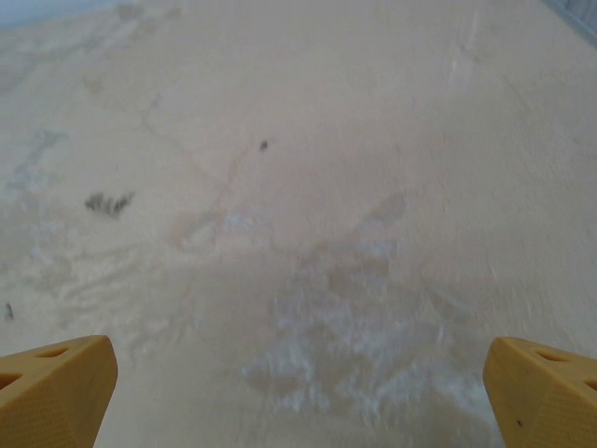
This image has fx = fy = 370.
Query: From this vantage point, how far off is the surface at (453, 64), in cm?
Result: 24
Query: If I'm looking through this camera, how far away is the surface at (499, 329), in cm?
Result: 15
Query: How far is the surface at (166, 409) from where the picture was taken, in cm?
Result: 15
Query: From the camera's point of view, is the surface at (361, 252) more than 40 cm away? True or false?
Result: False
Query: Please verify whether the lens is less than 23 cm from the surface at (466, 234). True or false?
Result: True
